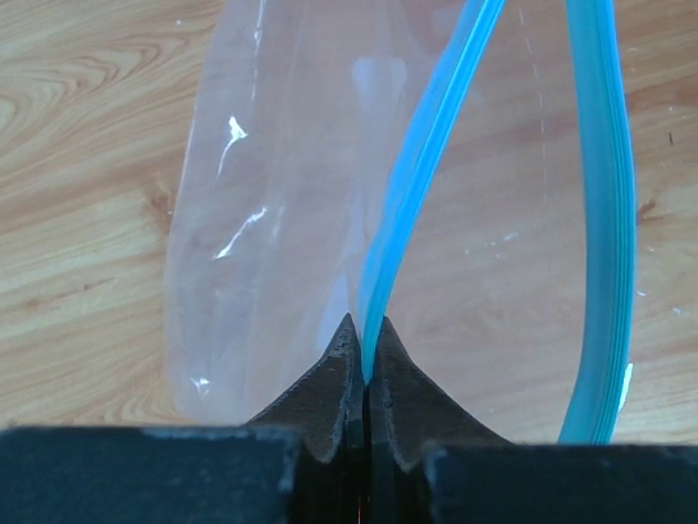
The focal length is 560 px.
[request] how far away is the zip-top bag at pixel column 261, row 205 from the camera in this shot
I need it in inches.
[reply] 13.3 inches
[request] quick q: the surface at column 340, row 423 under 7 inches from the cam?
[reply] yes
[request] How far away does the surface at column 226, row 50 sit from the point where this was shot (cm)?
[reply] 34.4 centimeters
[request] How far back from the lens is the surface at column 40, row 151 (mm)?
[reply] 357 millimeters
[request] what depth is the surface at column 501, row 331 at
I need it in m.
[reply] 0.313 meters
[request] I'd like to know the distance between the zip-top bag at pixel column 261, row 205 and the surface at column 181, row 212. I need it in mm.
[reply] 50 millimeters
